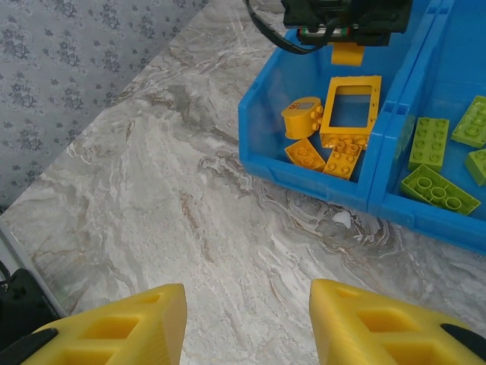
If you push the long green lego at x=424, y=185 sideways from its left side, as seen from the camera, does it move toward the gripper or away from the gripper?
away from the gripper
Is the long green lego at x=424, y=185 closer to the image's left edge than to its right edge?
no
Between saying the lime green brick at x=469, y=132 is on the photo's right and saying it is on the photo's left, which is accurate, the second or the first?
the first
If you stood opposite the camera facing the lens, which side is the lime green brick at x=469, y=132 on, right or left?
left
